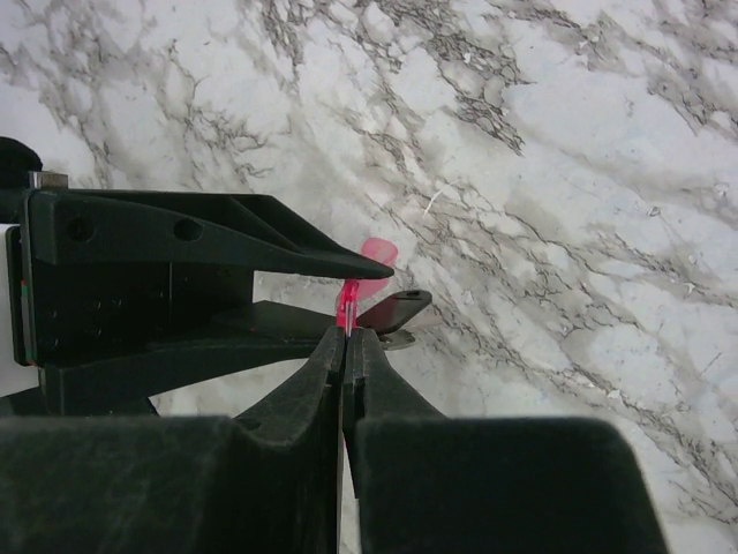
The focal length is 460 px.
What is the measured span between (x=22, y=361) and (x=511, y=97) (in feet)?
1.137

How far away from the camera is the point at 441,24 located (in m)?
0.369

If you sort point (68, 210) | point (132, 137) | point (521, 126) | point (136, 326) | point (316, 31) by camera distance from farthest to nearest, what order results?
point (132, 137), point (316, 31), point (521, 126), point (136, 326), point (68, 210)

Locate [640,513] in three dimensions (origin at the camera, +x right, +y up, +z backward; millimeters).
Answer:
(19, -16, -31)

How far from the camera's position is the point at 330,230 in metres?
0.377

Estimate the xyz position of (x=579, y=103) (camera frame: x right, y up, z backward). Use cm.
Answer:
(15.7, 13.2, -33.9)

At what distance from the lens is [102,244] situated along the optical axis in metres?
0.146

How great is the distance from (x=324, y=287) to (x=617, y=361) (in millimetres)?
226

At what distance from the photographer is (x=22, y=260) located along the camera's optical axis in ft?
0.496

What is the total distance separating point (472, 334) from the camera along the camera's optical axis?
0.344 meters

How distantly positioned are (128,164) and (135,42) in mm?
123

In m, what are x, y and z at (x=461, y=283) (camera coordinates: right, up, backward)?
(0.069, -0.003, -0.349)

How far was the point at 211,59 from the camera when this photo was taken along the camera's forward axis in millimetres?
418

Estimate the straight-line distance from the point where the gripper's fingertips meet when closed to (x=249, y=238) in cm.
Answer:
5.4

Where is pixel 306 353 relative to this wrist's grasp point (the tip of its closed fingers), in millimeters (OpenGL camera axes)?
(-19, -12, -34)

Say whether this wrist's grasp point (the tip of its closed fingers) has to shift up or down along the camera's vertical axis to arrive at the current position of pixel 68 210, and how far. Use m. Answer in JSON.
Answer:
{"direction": "up", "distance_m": 0.039}

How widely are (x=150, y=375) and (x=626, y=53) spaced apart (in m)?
0.379

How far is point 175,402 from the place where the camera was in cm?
39.8

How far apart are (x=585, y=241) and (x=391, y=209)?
148mm

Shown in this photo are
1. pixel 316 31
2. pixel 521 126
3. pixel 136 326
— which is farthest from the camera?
pixel 316 31

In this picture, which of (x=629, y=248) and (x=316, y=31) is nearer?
(x=629, y=248)

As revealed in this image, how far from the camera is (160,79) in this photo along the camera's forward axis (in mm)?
429

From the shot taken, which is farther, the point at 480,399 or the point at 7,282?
the point at 480,399

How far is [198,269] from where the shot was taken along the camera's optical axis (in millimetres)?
200

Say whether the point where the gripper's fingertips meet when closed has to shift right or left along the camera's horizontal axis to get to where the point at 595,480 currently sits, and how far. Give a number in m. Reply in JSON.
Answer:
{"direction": "right", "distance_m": 0.023}

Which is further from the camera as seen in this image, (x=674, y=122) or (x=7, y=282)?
(x=674, y=122)

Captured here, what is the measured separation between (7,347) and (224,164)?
28.0 centimetres
